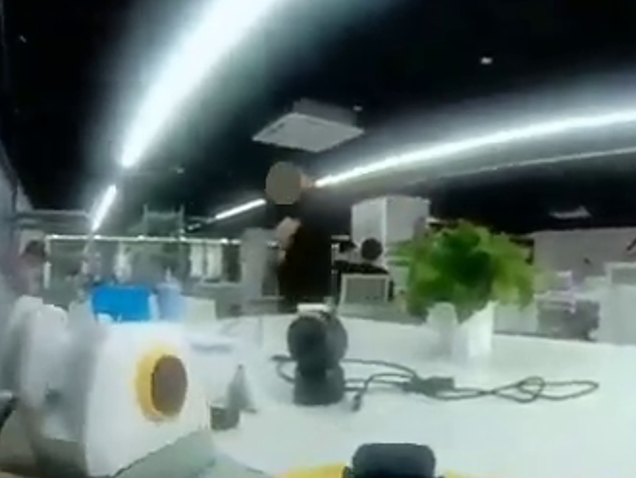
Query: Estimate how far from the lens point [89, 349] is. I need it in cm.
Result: I'd say 11.6cm.
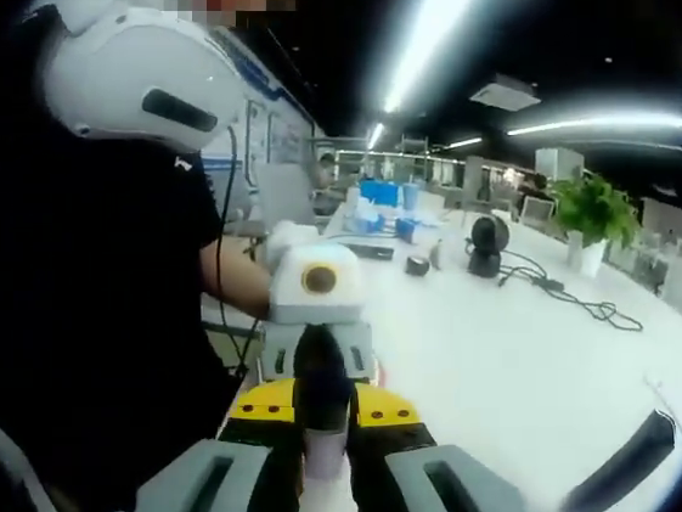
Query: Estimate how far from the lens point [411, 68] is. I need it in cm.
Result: I'd say 268.9cm.
